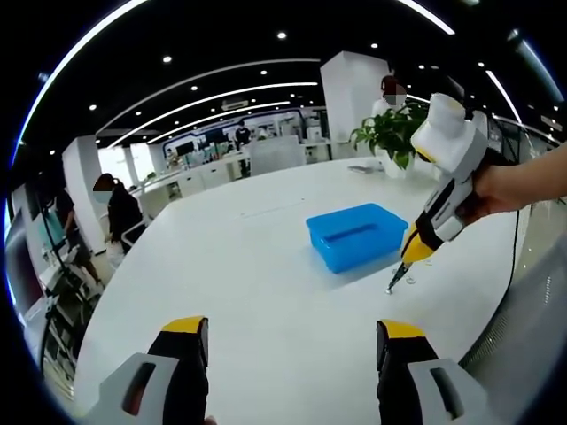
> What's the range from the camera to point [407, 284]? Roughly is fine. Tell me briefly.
It's about 10 inches away.
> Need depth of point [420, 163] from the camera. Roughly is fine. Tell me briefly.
Somewhere near 37 inches.
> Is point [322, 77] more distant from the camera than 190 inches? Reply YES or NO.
NO.
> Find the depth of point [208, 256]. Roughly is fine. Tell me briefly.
It's about 16 inches away.
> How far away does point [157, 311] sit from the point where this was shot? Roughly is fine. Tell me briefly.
I'd say 10 inches.
